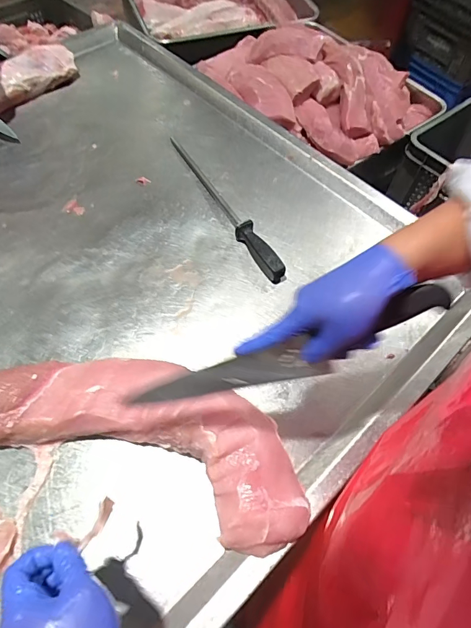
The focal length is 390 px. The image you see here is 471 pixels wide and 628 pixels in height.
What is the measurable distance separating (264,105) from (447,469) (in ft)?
3.225

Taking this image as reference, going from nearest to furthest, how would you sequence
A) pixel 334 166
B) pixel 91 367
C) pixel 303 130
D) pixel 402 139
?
pixel 91 367, pixel 334 166, pixel 303 130, pixel 402 139

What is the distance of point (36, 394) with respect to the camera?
523 millimetres

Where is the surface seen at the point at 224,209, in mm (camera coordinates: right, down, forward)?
(-21, -198, 740)

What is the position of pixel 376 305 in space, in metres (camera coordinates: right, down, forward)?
(0.123, -0.008, 0.340)

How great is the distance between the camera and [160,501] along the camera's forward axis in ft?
1.655

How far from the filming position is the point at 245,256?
0.697 m

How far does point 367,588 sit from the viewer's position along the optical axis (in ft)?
0.960

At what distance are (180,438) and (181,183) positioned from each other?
0.505 meters

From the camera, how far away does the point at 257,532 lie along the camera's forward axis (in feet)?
1.446

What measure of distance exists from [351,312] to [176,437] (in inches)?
11.12

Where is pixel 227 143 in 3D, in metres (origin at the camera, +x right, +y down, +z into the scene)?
(-0.016, -0.361, 0.825)

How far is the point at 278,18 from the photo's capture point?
1536 mm

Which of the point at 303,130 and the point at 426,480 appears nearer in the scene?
the point at 426,480

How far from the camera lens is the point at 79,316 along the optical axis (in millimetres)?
627

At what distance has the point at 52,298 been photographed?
64.4cm

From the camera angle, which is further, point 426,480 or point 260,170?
point 260,170

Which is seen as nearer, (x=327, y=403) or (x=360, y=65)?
(x=327, y=403)

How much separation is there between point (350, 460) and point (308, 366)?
189 millimetres

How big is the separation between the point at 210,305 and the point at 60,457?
12.04 inches

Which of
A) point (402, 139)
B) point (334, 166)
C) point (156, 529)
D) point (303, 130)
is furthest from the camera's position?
point (402, 139)

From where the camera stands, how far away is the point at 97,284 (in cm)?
66.3

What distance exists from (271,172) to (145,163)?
10.02 inches
